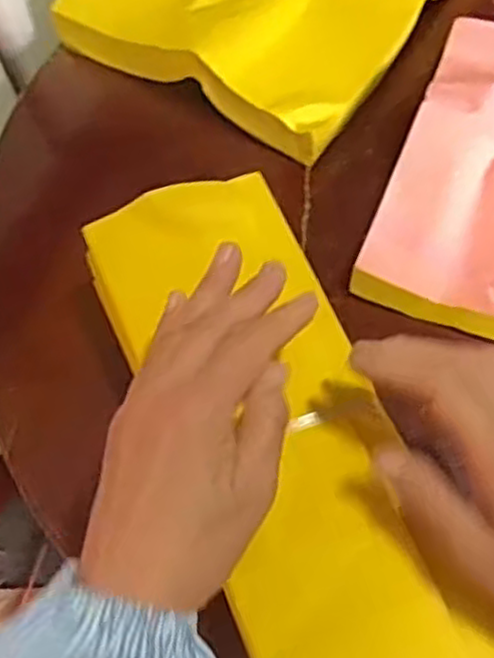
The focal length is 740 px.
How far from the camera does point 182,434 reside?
11.51 inches

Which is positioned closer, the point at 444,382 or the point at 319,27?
the point at 444,382

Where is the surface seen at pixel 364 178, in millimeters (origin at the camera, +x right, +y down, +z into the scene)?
(90, -113, 561)

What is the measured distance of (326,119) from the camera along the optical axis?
0.54 meters

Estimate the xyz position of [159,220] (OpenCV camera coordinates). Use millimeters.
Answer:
(-50, -62, 435)

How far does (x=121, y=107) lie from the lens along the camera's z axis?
650mm

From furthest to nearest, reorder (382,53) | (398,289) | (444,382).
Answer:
(382,53) > (398,289) > (444,382)

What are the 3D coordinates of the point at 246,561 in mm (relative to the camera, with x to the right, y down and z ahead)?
(0, 117, 363)

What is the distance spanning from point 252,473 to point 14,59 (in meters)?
0.53

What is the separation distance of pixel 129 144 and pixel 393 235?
28.9 cm

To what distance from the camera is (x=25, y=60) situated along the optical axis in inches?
27.62

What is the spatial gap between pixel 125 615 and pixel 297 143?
381 mm

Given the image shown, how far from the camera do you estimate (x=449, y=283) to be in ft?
1.56

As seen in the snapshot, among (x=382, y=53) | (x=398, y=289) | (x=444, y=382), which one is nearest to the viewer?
(x=444, y=382)

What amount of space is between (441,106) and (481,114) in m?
0.03

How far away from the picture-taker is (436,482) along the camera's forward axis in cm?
32.1

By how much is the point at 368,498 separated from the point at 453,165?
257 millimetres

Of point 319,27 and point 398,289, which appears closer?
point 398,289

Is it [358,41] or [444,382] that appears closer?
[444,382]

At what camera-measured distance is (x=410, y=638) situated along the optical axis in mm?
326

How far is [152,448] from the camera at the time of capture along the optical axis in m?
0.29

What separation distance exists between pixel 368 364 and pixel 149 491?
0.12 metres

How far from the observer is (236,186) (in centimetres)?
45.2
